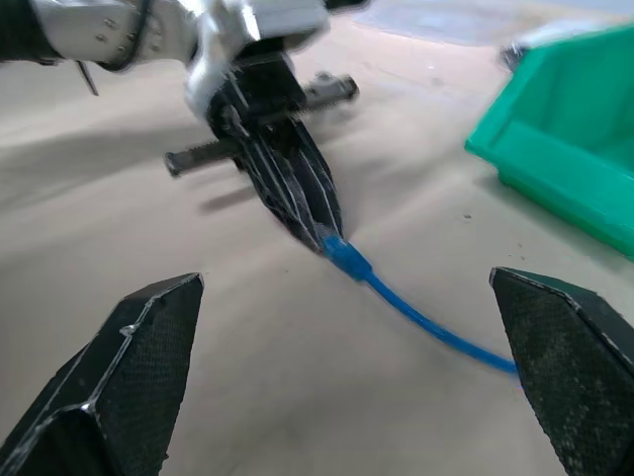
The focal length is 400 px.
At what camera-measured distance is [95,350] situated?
64 mm

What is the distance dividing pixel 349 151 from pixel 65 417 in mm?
231

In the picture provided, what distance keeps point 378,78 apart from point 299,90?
0.573 ft

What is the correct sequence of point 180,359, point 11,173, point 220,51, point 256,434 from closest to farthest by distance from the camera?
1. point 180,359
2. point 256,434
3. point 220,51
4. point 11,173

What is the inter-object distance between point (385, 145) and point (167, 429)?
22.8 cm

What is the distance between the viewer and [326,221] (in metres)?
0.200

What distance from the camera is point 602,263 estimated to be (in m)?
0.189

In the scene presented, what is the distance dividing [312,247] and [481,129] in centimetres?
11.0

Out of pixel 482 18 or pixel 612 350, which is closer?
pixel 612 350

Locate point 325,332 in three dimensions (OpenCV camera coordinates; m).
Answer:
(0.003, 0.038, 0.162)

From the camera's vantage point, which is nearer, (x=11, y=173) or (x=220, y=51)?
(x=220, y=51)

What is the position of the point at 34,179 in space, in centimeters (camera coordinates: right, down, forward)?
(-18.8, -3.9, 25.9)

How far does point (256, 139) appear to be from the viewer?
20.6cm

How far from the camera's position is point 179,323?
0.085 metres

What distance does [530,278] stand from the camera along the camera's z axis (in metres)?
0.088

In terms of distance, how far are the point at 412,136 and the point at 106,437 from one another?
259 millimetres

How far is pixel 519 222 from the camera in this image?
0.687ft

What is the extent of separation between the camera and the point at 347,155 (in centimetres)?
25.9

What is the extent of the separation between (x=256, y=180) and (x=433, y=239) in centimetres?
9.6

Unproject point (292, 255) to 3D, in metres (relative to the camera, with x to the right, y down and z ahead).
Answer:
(-0.012, 0.009, 0.195)

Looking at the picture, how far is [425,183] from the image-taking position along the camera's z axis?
235 mm

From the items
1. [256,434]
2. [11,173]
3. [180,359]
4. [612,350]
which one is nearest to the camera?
[612,350]
